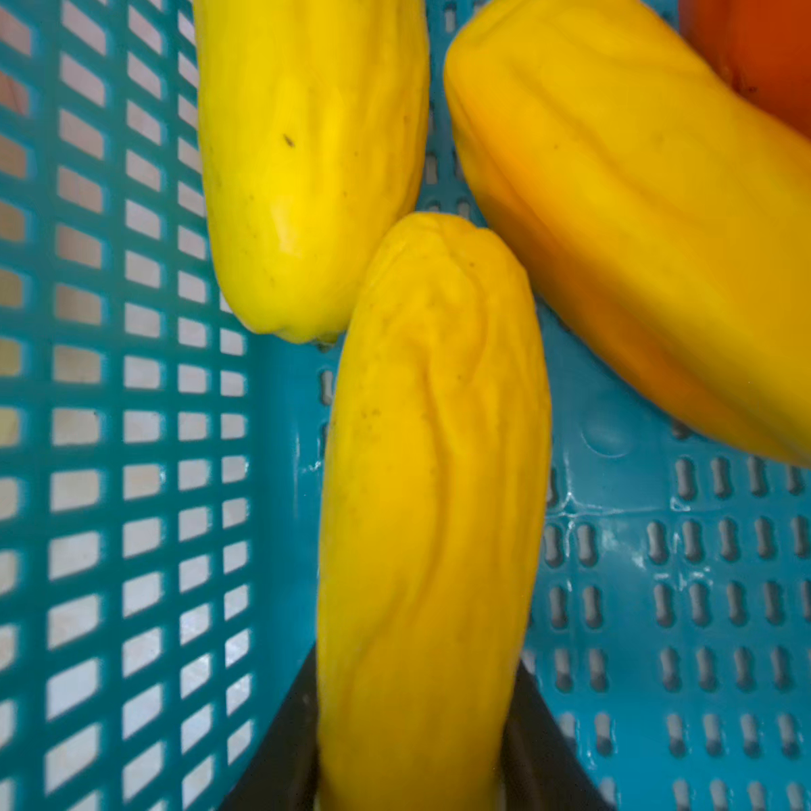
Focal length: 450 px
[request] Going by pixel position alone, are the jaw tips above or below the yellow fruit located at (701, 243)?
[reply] In the photo, the jaw tips are below the yellow fruit located at (701, 243).
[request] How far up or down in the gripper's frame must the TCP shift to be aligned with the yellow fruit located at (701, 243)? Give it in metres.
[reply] It's 0.075 metres up in the gripper's frame.
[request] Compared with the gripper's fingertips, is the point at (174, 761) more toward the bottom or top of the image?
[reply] The point at (174, 761) is nearer the bottom of the image than the gripper's fingertips.
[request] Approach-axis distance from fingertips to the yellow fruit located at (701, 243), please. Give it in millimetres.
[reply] Close to 17 millimetres.
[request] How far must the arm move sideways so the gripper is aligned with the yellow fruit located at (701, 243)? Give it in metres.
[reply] Around 0.049 metres right.
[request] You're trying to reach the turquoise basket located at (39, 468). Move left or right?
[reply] Looks like left.
